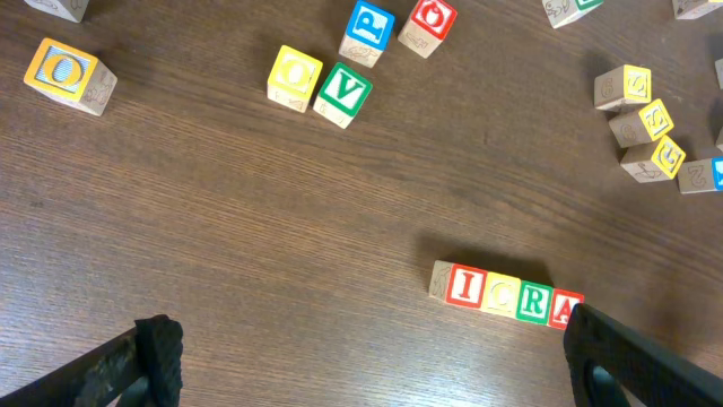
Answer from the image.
With respect to the gripper tips, the lateral displacement of the block located at (66, 74) is 0.175 metres left.
The along-axis distance from the fingertips to the block located at (66, 74) works out to 0.157 metres.
Relative to the end effector, the small cube located at (624, 86) falls on the right.
Depth-wise, along the approach, the small cube located at (624, 86) lies in front of the fingers by 0.264 metres.
